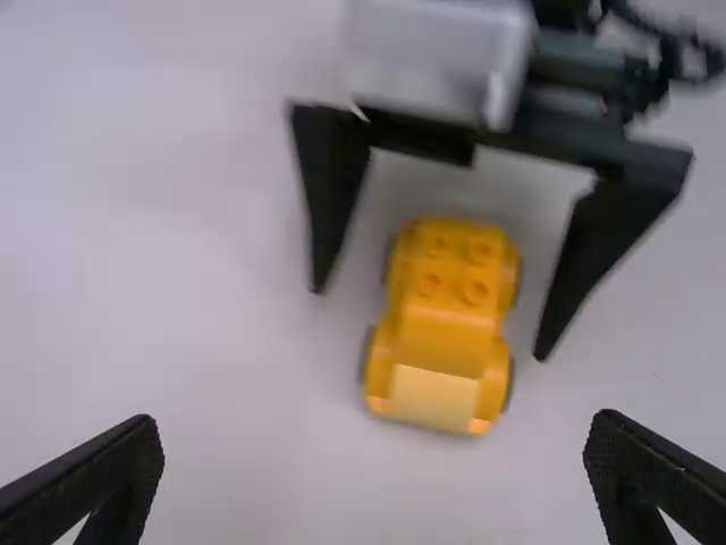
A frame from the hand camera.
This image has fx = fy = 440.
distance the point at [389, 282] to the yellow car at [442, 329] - 1.6 inches
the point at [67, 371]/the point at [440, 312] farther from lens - The point at [67, 371]
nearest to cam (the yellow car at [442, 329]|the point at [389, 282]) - The yellow car at [442, 329]
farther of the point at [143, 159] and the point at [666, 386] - The point at [143, 159]
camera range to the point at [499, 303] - 6.9 inches
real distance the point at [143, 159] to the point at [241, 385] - 6.0 inches
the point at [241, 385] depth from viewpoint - 7.9 inches
